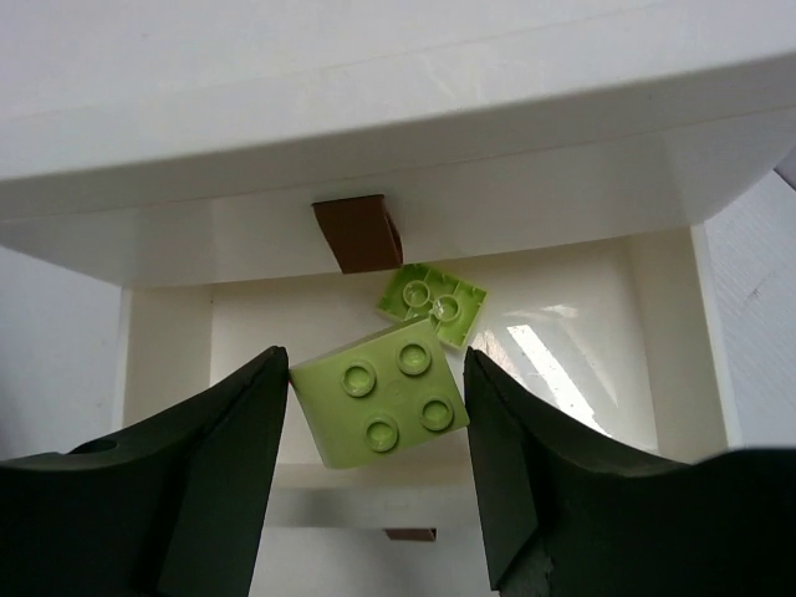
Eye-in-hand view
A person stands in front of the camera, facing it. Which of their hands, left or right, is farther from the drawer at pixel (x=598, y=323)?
Right.
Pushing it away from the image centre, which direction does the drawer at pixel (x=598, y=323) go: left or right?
Right.
